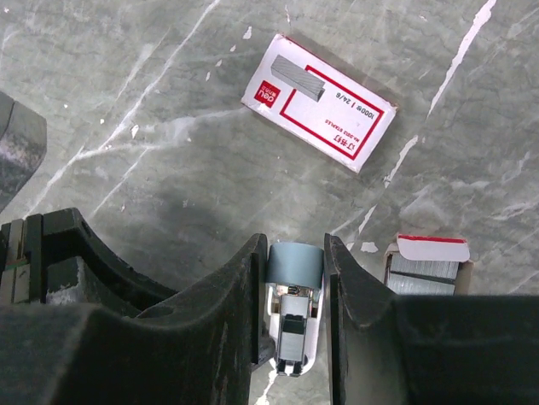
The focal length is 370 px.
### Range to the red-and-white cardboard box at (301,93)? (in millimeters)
177

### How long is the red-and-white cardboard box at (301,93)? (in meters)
0.067

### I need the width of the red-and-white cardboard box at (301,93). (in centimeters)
3.6

